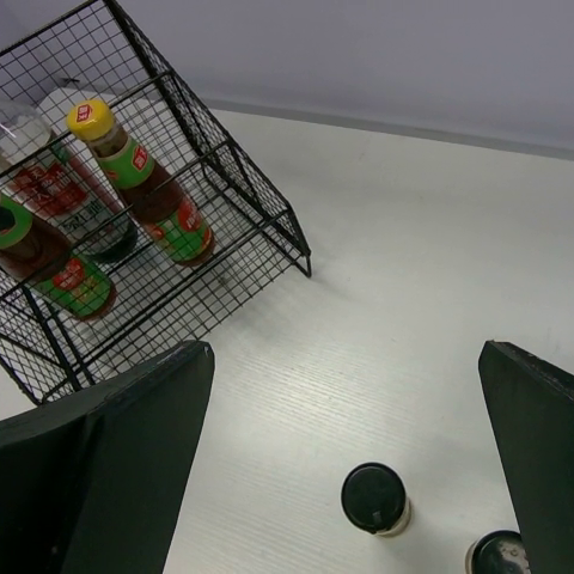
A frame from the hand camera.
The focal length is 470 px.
> Quick one: is the black cap at (373, 496) under 20 mm wide? Answer in JSON.
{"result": false}
> As seen in the photo, which lies farther from the camera: the black cap at (373, 496) or the red label at (69, 278)? Answer in JSON.
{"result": "red label"}
> Camera-to-basket range, in mm? Answer in JSON.
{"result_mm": 725}
